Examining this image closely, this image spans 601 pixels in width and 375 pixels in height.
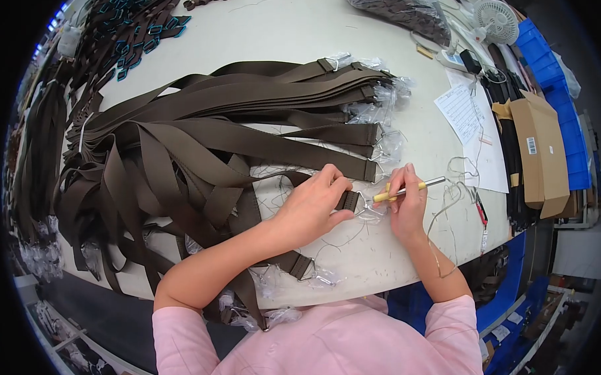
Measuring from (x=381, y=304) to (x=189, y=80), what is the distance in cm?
68.8

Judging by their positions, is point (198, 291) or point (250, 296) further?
point (250, 296)

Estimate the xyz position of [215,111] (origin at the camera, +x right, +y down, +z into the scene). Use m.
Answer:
(-0.149, -0.132, 0.312)

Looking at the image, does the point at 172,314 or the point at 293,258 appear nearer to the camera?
the point at 172,314

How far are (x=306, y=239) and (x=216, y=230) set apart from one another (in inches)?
5.60

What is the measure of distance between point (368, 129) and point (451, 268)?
1.022ft

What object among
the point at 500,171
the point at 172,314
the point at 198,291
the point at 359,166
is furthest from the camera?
the point at 500,171

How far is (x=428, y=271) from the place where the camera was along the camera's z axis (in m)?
0.29

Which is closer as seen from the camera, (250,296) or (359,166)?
(250,296)

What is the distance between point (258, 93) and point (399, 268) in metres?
0.42

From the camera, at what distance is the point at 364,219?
13.27 inches

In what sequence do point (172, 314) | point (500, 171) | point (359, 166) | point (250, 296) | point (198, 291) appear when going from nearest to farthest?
point (172, 314) < point (198, 291) < point (250, 296) < point (359, 166) < point (500, 171)

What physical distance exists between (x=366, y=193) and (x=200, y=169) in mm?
272

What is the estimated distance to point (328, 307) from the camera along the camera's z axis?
330 millimetres

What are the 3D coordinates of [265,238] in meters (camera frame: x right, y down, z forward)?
(-0.044, 0.063, 0.244)

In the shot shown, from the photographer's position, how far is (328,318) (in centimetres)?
29.8

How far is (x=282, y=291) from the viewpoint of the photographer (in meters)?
0.31

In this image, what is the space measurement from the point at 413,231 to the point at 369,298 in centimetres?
24.5

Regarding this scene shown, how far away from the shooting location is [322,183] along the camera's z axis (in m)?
0.28

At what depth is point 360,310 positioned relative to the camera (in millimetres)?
317

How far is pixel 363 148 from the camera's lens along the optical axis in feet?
1.15

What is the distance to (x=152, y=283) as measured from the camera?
0.28m

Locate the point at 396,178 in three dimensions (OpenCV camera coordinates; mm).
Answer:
(145, -14, 282)
